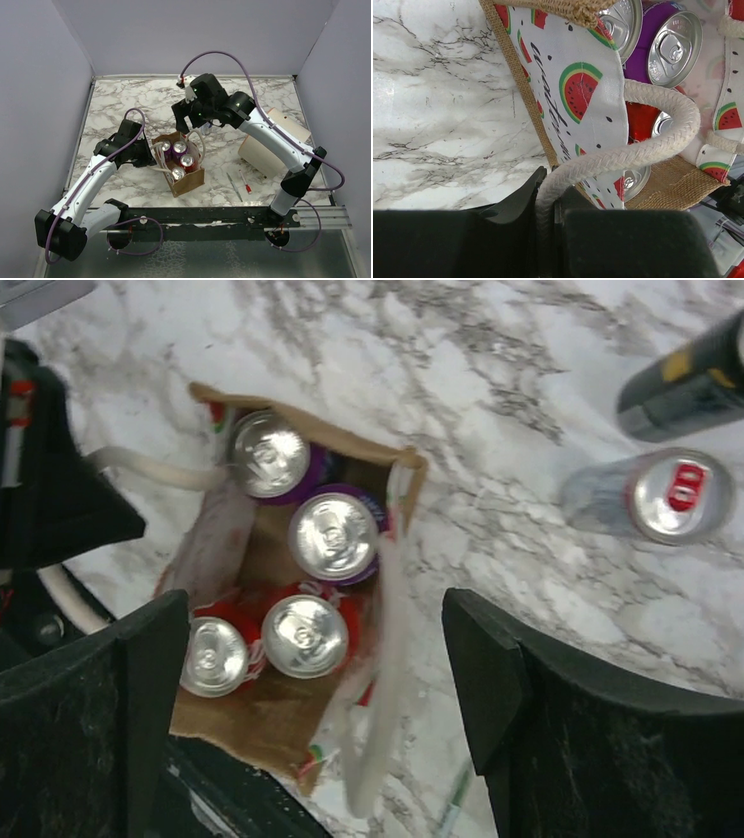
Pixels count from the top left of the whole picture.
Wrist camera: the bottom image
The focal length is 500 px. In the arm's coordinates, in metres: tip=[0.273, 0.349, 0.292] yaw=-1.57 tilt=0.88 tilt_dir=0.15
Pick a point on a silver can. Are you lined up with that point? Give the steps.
Silver can: pixel (662, 495)
Going straight down, the gripper lands at: (368, 560)
Gap right in the image ≈ 0.158 m
Gap up in the image ≈ 0.037 m
Image right, in the arm's axes = (cos(yaw), sin(yaw)) = (cos(-1.57), sin(-1.57)) = (0.001, -1.000)
Image up, in the arm's axes = (-sin(yaw), cos(yaw)) = (1.000, 0.001)
Move = gap right × image right + gap up × image up = 0.158 × (0.001, -1.000) + 0.037 × (1.000, 0.001) = (0.037, -0.158) m
New position = tip + move = (0.273, 0.349) + (0.037, -0.158) = (0.310, 0.191) m
Distance to move = √(0.037² + (-0.158)²) = 0.162 m
Lined up (within 0.02 m)? 0.162 ≥ 0.02, so no
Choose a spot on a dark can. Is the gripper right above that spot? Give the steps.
Dark can: pixel (694, 387)
Going straight down, the gripper lands at: (368, 560)
Gap right in the image ≈ 0.187 m
Gap up in the image ≈ 0.101 m
Image right, in the arm's axes = (cos(yaw), sin(yaw)) = (cos(-1.57), sin(-1.57)) = (0.001, -1.000)
Image up, in the arm's axes = (-sin(yaw), cos(yaw)) = (1.000, 0.001)
Move = gap right × image right + gap up × image up = 0.187 × (0.001, -1.000) + 0.101 × (1.000, 0.001) = (0.101, -0.187) m
New position = tip + move = (0.273, 0.349) + (0.101, -0.187) = (0.374, 0.162) m
Distance to move = √(0.101² + (-0.187)²) = 0.213 m
Lined up (within 0.02 m)? 0.213 ≥ 0.02, so no
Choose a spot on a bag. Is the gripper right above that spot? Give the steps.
Bag: pixel (256, 716)
Going straight down, the gripper lands at: (368, 560)
Gap right in the image ≈ -0.080 m
Gap up in the image ≈ -0.112 m
Image right, in the arm's axes = (cos(yaw), sin(yaw)) = (cos(-1.57), sin(-1.57)) = (0.001, -1.000)
Image up, in the arm's axes = (-sin(yaw), cos(yaw)) = (1.000, 0.001)
Move = gap right × image right + gap up × image up = -0.080 × (0.001, -1.000) + (-0.112) × (1.000, 0.001) = (-0.112, 0.080) m
New position = tip + move = (0.273, 0.349) + (-0.112, 0.080) = (0.161, 0.429) m
Distance to move = √((-0.112)² + 0.080²) = 0.138 m
Lined up (within 0.02 m)? 0.138 ≥ 0.02, so no
